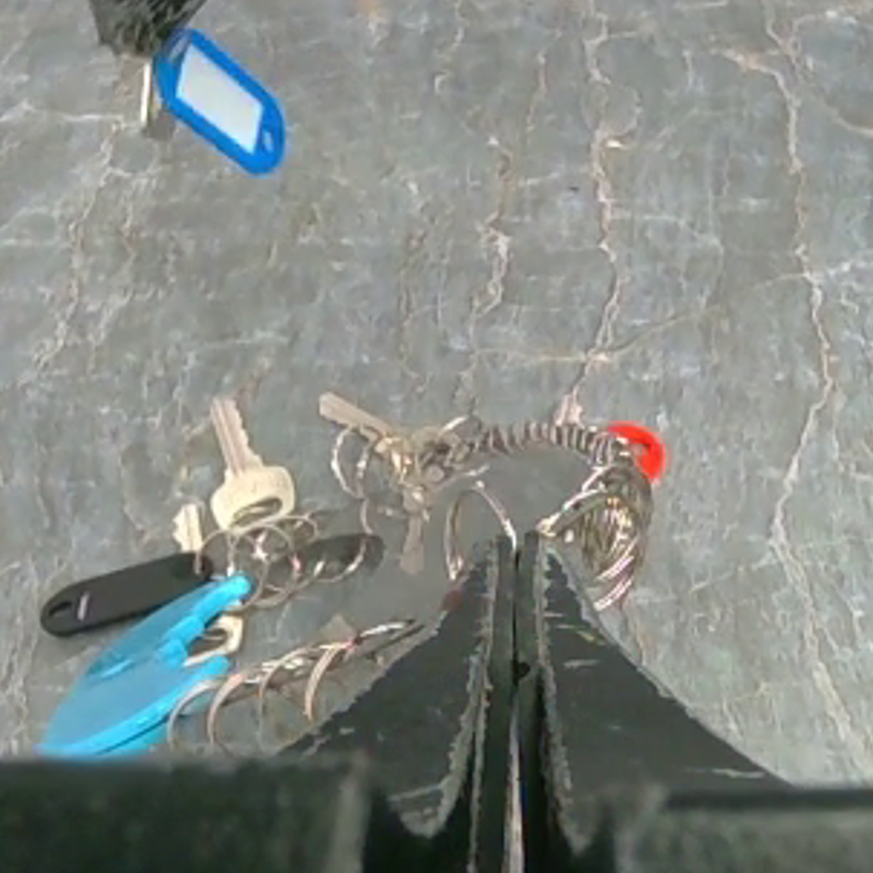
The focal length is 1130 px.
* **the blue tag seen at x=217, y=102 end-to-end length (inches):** 1.6
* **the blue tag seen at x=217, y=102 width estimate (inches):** 0.7
